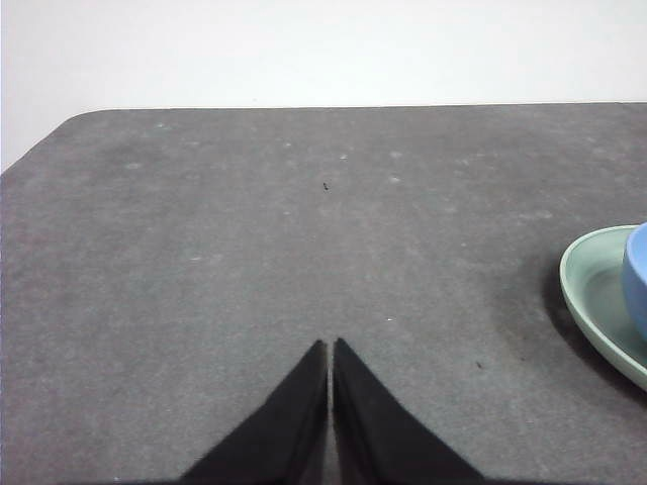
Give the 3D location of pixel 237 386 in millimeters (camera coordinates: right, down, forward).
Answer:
(-54, 82, 263)

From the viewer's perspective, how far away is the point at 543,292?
334mm

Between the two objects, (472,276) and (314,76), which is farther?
(314,76)

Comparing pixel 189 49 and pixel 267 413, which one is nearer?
pixel 267 413

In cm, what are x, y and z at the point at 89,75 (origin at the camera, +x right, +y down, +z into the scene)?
(-34.0, -23.7, 65.0)

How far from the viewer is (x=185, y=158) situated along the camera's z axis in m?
0.539

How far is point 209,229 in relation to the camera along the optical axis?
0.404 metres

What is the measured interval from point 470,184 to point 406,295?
20.3cm

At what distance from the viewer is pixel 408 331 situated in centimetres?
30.0

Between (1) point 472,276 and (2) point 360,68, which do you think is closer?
(1) point 472,276

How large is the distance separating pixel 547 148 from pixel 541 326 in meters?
0.340

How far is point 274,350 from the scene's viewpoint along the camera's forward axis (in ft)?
0.936

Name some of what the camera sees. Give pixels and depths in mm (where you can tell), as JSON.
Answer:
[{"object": "bowl", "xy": [637, 278]}, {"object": "plate", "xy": [591, 293], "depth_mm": 329}]

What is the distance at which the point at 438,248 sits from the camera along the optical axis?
38.2cm

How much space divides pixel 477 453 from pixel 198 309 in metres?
0.195

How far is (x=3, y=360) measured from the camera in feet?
0.910

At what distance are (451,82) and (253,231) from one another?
0.442 m

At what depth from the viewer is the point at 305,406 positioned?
0.284ft
